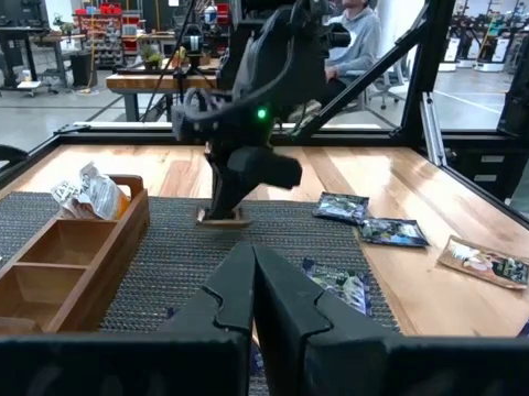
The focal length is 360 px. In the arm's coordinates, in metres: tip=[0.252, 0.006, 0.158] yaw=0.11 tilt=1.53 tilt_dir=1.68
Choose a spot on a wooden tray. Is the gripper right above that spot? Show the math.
Wooden tray: at (47, 295)
Where the gripper would land: below the image
Gap right in the image ≈ -0.168 m
Gap up in the image ≈ 0.159 m
Image right, in the arm's axes = (cos(yaw), sin(yaw)) = (cos(0.11), sin(0.11)) = (0.994, 0.110)
Image up, in the arm's axes = (-sin(yaw), cos(yaw)) = (-0.110, 0.994)
Move = gap right * image right + gap up * image up = -0.168 * (0.994, 0.110) + 0.159 * (-0.110, 0.994) = (-0.184, 0.140) m
New position = tip + move = (0.252, 0.006) + (-0.184, 0.140) = (0.068, 0.146) m
Length of the move = sqrt((-0.184)^2 + 0.140^2) = 0.231 m
Lined up (within 0.02 m)? 0.231 >= 0.02, so no
